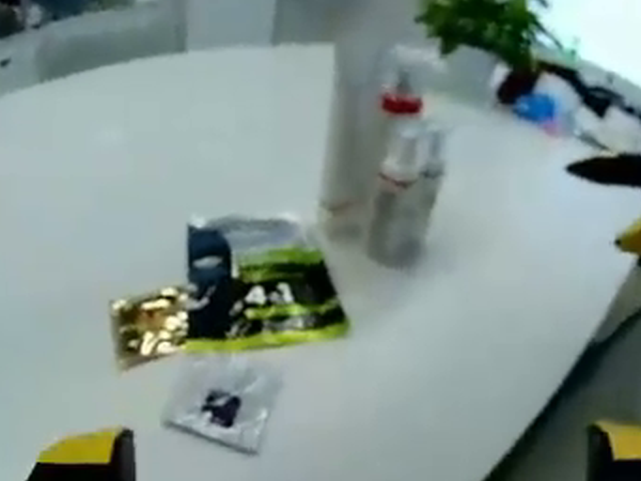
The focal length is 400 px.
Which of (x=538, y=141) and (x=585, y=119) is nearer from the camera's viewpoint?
(x=538, y=141)

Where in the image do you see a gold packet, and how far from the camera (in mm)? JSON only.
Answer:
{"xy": [151, 322], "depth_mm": 270}

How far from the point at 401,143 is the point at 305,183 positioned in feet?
0.596

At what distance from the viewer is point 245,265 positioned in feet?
1.068

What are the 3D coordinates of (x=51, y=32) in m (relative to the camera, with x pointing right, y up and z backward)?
(-0.839, 0.649, -0.900)

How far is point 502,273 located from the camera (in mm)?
360

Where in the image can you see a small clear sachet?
(220, 406)

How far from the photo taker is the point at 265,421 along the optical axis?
22.1cm

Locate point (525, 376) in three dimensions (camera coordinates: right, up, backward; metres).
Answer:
(0.154, -0.102, -0.261)

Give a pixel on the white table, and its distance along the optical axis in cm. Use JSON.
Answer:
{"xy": [47, 177], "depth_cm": 42.5}

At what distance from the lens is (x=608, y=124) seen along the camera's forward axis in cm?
93.7

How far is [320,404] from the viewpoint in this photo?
0.772 feet

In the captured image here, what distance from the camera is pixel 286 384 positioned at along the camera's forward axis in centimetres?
24.6

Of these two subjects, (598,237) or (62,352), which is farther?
(598,237)

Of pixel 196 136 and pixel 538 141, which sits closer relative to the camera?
pixel 196 136

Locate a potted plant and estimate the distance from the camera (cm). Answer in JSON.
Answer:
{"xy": [489, 17], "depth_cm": 82.8}

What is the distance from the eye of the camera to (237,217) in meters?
0.387

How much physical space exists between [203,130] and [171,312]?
35.8 centimetres

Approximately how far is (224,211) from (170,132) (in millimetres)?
241

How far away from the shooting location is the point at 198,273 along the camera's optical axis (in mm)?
314

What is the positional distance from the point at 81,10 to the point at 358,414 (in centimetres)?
427.7
